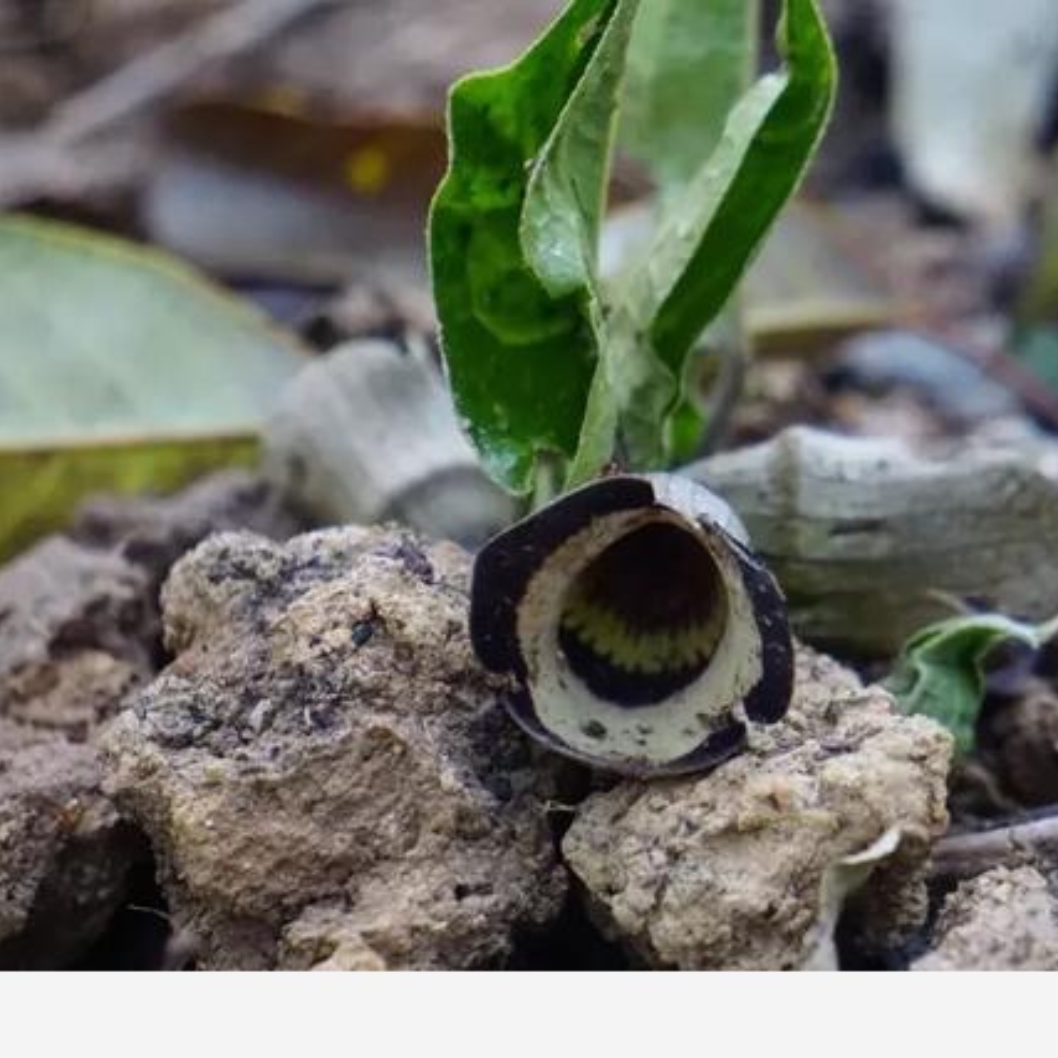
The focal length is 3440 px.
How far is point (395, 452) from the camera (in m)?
0.288
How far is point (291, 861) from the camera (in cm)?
23.7
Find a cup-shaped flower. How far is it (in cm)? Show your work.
Position in the image: (635, 625)
Endpoints: (486, 546), (786, 707)
Apparent size = sqrt((786 - 486)**2 + (707 - 546)**2) = 340 px
Actual size ~ 2.4 cm
Depth = focal length * actual size / apparent size = 3440 * 2.4 / 340 = 24.3 cm
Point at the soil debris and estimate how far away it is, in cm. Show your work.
Position in the image: (333, 761)
Endpoints: (199, 548), (462, 965)
Apparent size = sqrt((462 - 199)**2 + (965 - 548)**2) = 493 px
Actual size ~ 3.4 cm
Depth = focal length * actual size / apparent size = 3440 * 3.4 / 493 = 23.7 cm
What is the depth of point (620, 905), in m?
0.232
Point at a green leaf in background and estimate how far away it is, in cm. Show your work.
Position in the image: (957, 670)
Endpoints: (905, 709), (1056, 620)
Apparent size = sqrt((1056 - 905)**2 + (709 - 620)**2) = 175 px
Actual size ~ 1.3 cm
Depth = focal length * actual size / apparent size = 3440 * 1.3 / 175 = 25.6 cm
